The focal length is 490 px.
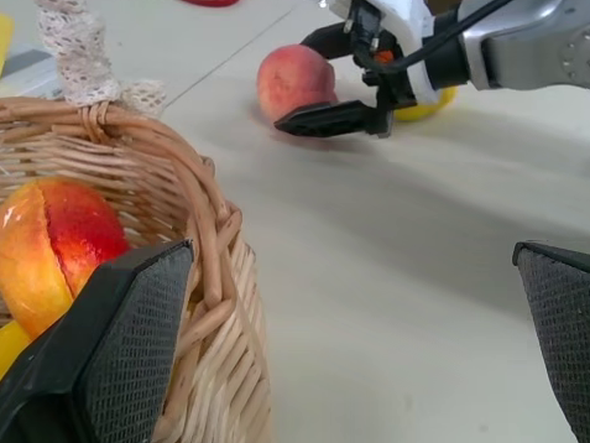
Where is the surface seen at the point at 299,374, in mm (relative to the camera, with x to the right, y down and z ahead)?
(2, 70, 224)

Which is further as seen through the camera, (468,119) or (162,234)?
(468,119)

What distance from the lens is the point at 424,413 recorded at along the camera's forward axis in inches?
8.27

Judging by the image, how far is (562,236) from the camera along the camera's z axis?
0.986 feet

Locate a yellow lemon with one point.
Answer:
(428, 108)

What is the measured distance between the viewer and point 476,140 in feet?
1.267

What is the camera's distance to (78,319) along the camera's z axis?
0.068 m

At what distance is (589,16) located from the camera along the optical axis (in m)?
0.252

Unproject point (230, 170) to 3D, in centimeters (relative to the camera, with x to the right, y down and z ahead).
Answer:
(-4.5, -3.6, 34.8)

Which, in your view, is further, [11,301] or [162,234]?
[162,234]

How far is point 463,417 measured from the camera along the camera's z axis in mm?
209

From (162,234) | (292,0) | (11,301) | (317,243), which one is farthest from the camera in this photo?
(292,0)

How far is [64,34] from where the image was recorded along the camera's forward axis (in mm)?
178

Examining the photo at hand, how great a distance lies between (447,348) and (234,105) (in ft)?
0.907

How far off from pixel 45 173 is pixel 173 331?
0.159 metres

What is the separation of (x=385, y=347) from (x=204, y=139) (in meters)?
0.220

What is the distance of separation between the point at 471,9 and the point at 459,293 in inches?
6.81

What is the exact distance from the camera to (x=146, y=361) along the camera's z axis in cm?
7.7
